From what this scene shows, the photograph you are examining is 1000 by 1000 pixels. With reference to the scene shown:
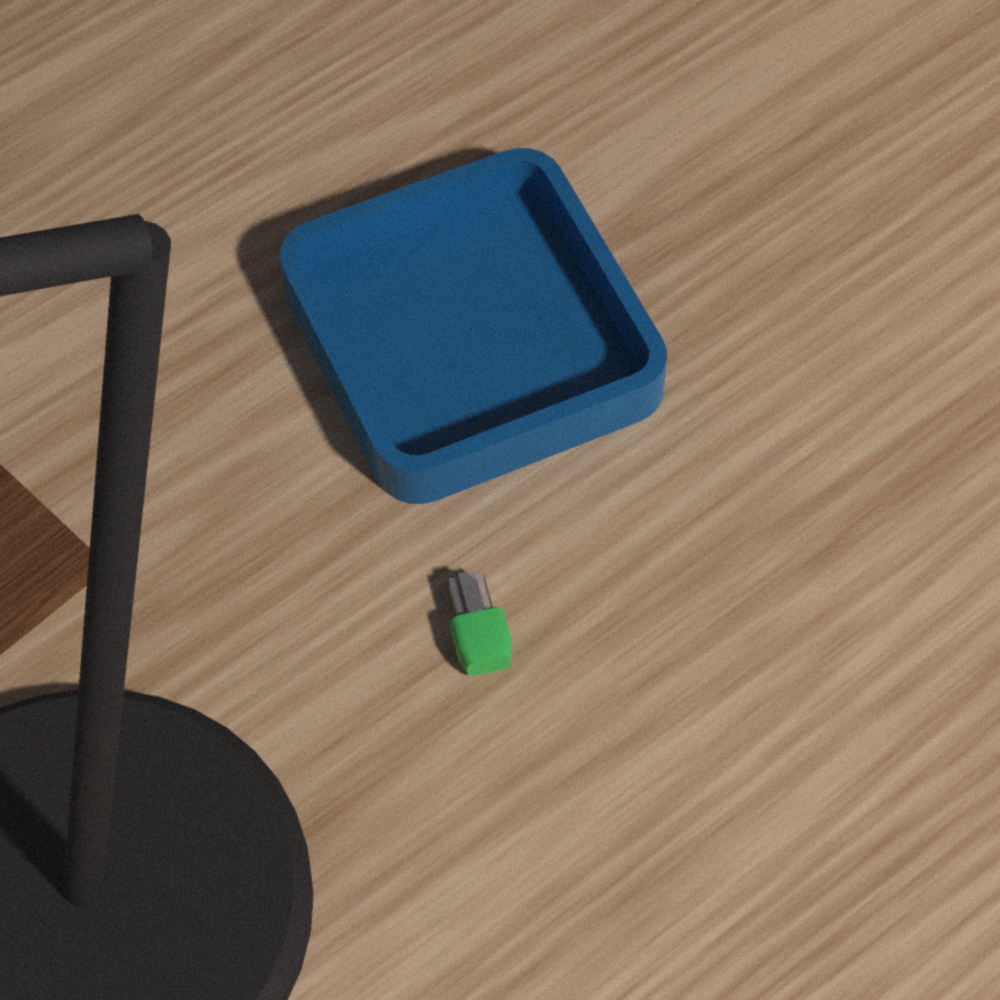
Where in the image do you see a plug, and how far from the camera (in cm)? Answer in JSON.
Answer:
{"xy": [478, 626], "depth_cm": 81.0}

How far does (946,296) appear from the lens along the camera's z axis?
0.891 meters

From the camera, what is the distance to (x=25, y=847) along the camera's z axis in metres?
0.765

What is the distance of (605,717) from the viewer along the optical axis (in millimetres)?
806

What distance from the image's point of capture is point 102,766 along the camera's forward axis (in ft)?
2.258

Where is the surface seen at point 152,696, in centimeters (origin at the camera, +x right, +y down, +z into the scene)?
(-10.9, 6.2, 79.5)

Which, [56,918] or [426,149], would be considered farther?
[426,149]

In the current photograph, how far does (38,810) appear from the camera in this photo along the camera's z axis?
771 millimetres

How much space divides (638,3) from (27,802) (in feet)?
1.288

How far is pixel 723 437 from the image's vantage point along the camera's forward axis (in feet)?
2.825

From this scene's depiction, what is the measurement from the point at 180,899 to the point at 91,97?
0.331 m

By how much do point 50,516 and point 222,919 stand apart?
0.544 feet

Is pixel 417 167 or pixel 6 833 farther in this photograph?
pixel 417 167

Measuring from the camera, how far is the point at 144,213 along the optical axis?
2.994 feet

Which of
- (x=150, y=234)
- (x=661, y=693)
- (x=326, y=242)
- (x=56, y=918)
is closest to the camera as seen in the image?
(x=150, y=234)

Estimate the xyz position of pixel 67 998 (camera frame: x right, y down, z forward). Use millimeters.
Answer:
(-126, 146, 740)

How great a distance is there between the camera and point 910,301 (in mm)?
890

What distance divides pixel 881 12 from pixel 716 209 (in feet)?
0.377
